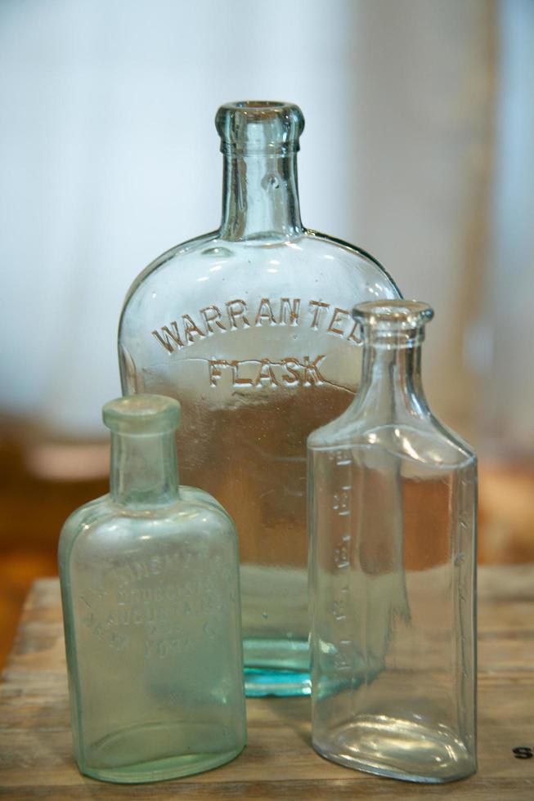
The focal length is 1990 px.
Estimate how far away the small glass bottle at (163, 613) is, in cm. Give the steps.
Edge pixels: (134, 395), (166, 779)
Physical span ≈ 11.2 cm
Apparent span = √((166 - 134)² + (779 - 395)²) = 385 px
Distance = focal length · physical span / apparent span = 1990 · 11.2 / 385 = 57.9 cm
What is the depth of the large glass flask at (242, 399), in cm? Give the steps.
Edge pixels: (238, 102), (260, 695)
Physical span ≈ 18.6 cm
Apparent span = √((260 - 238)² + (695 - 102)²) = 593 px
Distance = focal length · physical span / apparent span = 1990 · 18.6 / 593 = 62.4 cm
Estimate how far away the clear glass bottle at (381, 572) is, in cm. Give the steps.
Edge pixels: (393, 300), (390, 778)
Physical span ≈ 14.0 cm
Apparent span = √((393 - 390)² + (778 - 300)²) = 478 px
Distance = focal length · physical span / apparent span = 1990 · 14.0 / 478 = 58.3 cm
